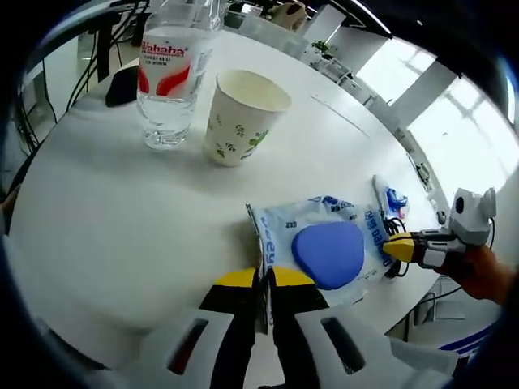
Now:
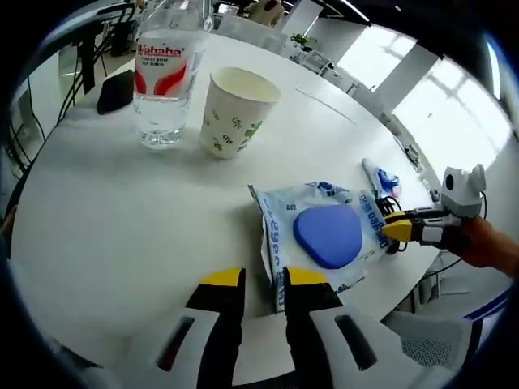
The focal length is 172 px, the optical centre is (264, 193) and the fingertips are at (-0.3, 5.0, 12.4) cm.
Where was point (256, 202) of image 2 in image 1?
[253, 222]
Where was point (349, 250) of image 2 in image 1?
[350, 269]
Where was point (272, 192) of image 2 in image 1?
[271, 209]
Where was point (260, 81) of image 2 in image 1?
[269, 87]
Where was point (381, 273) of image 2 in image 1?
[379, 295]
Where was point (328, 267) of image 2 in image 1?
[326, 287]
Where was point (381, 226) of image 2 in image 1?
[384, 243]
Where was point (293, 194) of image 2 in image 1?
[295, 211]
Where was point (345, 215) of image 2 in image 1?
[348, 231]
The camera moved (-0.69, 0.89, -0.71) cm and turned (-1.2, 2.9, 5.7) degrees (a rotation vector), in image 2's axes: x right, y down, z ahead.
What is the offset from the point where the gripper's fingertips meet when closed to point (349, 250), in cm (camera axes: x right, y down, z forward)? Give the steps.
Match in image 1: (350, 269)
Lens distortion: too large to triangulate
Depth ≈ 16.9 cm
Right of the camera ≈ 9.6 cm
Down from the camera ≈ 6.5 cm
From the fingertips = (right, down, depth) − fingertips = (9.6, 6.5, 16.9) − (-0.3, 5.0, 12.4) = (9.9, 1.5, 4.5) cm
Between the fingers? no
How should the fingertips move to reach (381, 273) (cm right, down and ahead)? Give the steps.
Match in image 1: (379, 295)
Lens distortion: too large to triangulate
Depth ≈ 19.3 cm
Right of the camera ≈ 17.6 cm
Down from the camera ≈ 12.1 cm
From the fingertips = (right, down, depth) − fingertips = (17.6, 12.1, 19.3) − (-0.3, 5.0, 12.4) = (17.9, 7.1, 6.9) cm
Between the fingers? no
